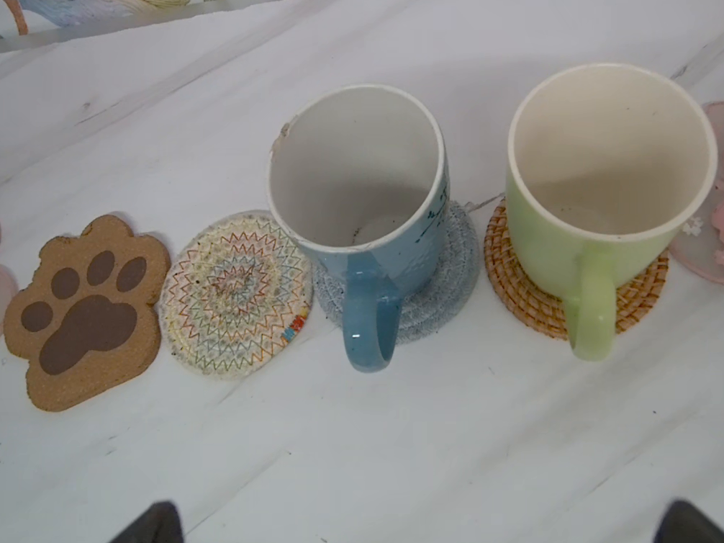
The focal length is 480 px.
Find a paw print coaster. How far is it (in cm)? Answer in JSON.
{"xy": [80, 320], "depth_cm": 32.6}
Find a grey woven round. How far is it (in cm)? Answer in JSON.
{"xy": [426, 311], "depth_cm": 29.3}
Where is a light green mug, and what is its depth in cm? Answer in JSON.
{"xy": [613, 140], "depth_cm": 24.2}
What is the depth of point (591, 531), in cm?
24.3
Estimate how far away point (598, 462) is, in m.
0.254
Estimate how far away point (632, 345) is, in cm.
27.4
